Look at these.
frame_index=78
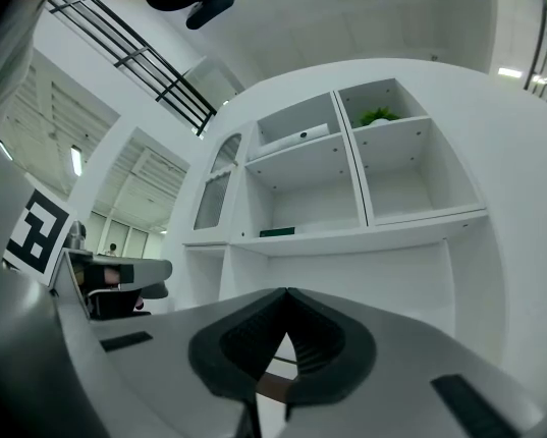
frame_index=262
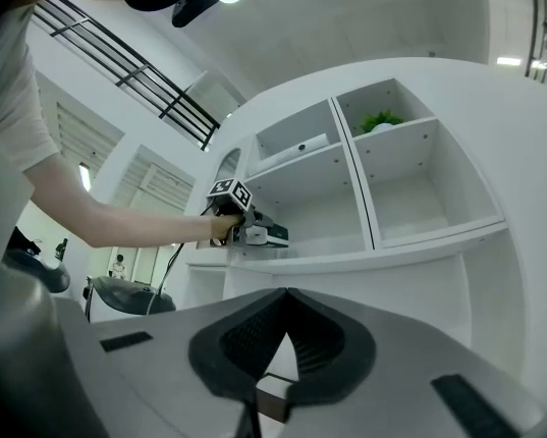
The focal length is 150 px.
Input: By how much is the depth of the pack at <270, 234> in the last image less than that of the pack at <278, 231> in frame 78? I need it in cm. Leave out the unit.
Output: 12.8
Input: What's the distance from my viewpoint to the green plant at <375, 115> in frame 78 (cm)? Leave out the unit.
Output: 42.1
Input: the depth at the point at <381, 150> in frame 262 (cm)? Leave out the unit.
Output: 36.7
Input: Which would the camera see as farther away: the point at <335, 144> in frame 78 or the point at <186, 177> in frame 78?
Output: point at <186, 177> in frame 78
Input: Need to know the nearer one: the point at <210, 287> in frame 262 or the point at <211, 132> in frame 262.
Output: point at <210, 287> in frame 262
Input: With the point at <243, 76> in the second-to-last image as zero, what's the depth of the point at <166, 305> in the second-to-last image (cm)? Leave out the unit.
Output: -180.9
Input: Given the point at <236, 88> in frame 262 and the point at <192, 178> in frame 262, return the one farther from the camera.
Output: point at <236, 88> in frame 262
